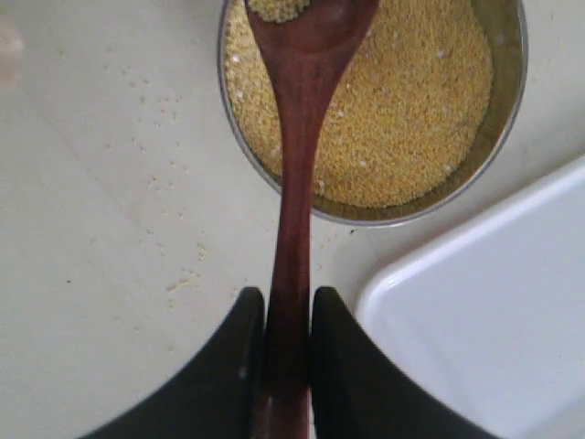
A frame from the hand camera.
Determine the lateral and vertical displacement of the end effector required to align it with the wooden spoon in the gripper's own frame. Tell me briefly.
Approximately 0.5 centimeters to the right and 6.7 centimeters up.
How much further along its pointing direction must the tool tip go to reach the level of the wooden spoon? Tell me briefly.
The wooden spoon is 2.1 centimeters ahead.
Work out how far the gripper fingertips are from the metal bowl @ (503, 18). Tell me briefly.
The gap is 17.1 centimeters.
What's the spacing between the jaw tips and the white tray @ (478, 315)? Tell me briefly.
roughly 22.7 centimeters
